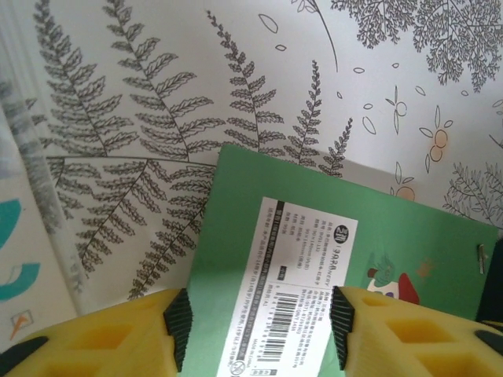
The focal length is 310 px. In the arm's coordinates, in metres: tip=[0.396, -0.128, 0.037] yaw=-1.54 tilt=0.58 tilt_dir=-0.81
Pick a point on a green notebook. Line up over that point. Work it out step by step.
Green notebook: pixel (377, 259)
Going straight down, the gripper lands at: (248, 290)
Offset right in the image ≈ 0.055 m
Offset up in the image ≈ 0.003 m
Image right, in the arm's axes = (cos(yaw), sin(yaw)) = (cos(-1.54), sin(-1.54)) = (0.031, -1.000)
Image up, in the arm's axes = (-sin(yaw), cos(yaw)) = (1.000, 0.031)
Move = offset right × image right + offset up × image up = 0.055 × (0.031, -1.000) + 0.003 × (1.000, 0.031) = (0.005, -0.055) m
Target = tip + move = (0.396, -0.128) + (0.005, -0.055) = (0.401, -0.183) m
Distance to move = √(0.005² + (-0.055)²) = 0.055 m
Already lined up (within 0.02 m)? 0.055 ≥ 0.02, so no
